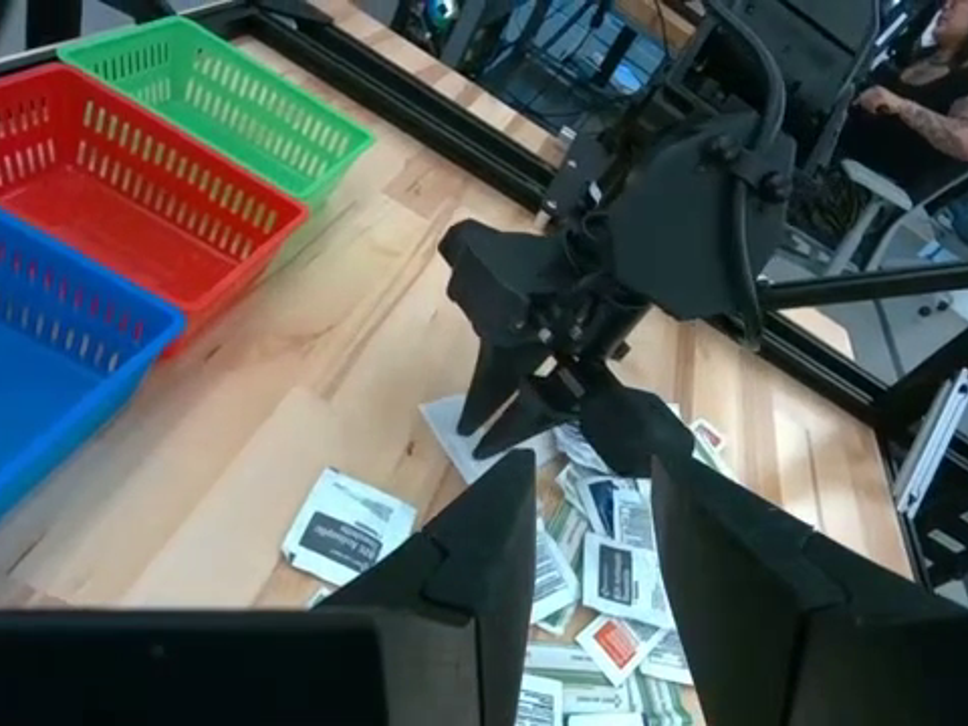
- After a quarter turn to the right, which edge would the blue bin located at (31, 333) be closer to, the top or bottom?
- top
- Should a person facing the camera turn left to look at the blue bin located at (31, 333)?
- no
